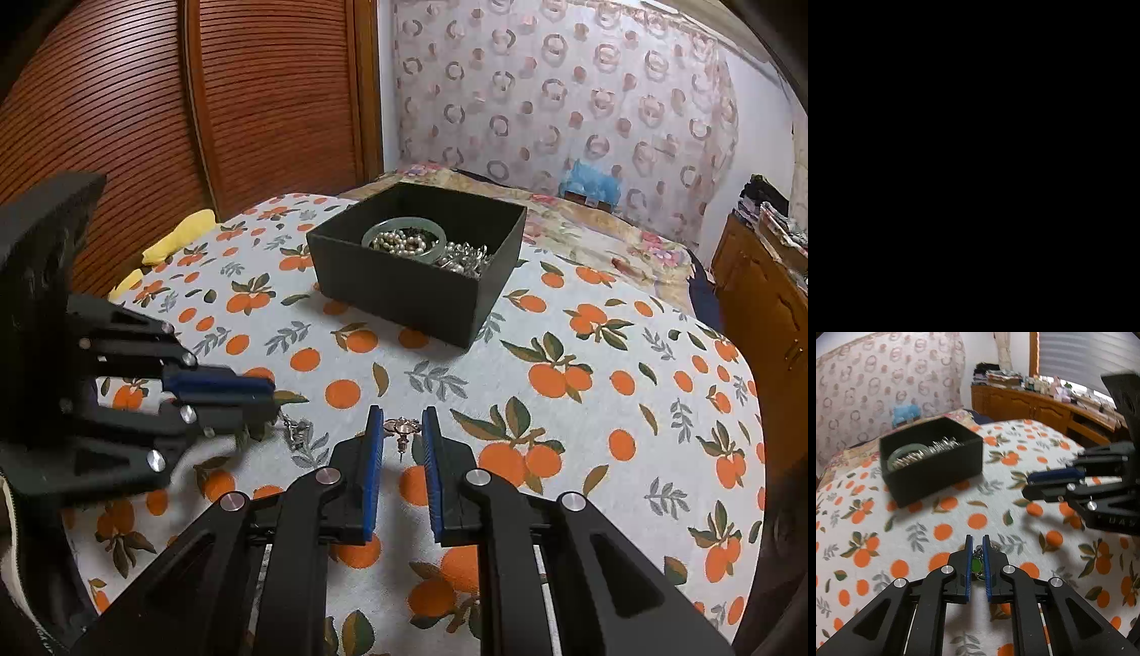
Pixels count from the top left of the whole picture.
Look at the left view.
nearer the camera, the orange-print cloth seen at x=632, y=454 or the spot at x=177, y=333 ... the orange-print cloth seen at x=632, y=454
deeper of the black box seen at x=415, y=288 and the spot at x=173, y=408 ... the black box seen at x=415, y=288
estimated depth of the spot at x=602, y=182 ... 55.7 in
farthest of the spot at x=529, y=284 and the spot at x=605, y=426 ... the spot at x=529, y=284
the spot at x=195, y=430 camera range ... 4.3 in
